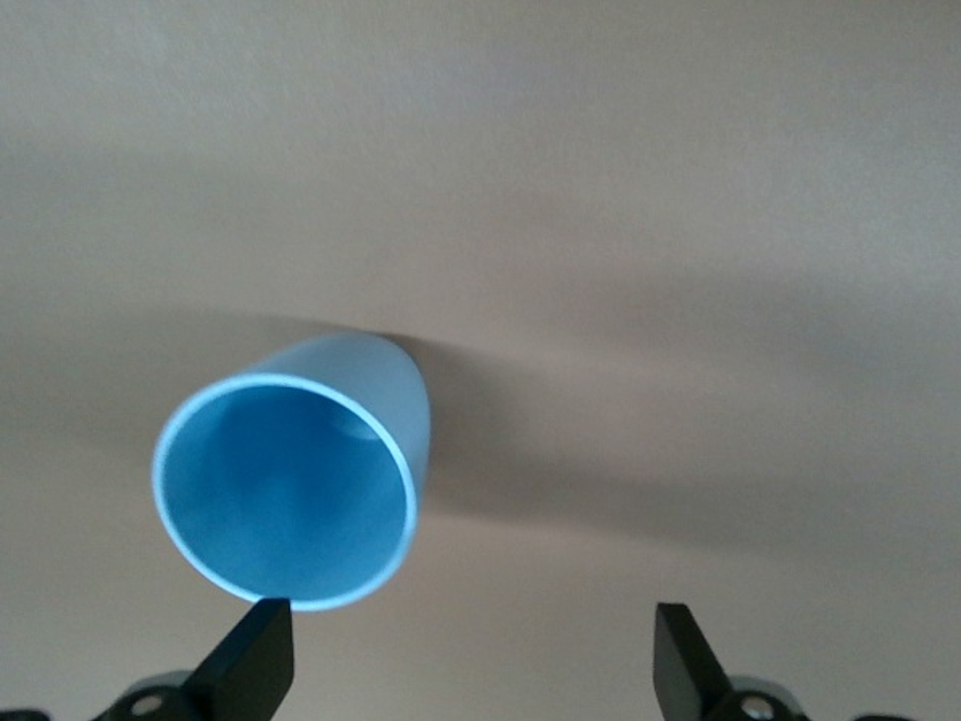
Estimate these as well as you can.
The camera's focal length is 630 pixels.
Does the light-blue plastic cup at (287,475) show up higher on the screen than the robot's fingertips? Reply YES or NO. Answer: YES
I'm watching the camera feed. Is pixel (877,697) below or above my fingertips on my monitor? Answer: below
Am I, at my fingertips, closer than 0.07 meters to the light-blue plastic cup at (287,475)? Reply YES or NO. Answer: NO
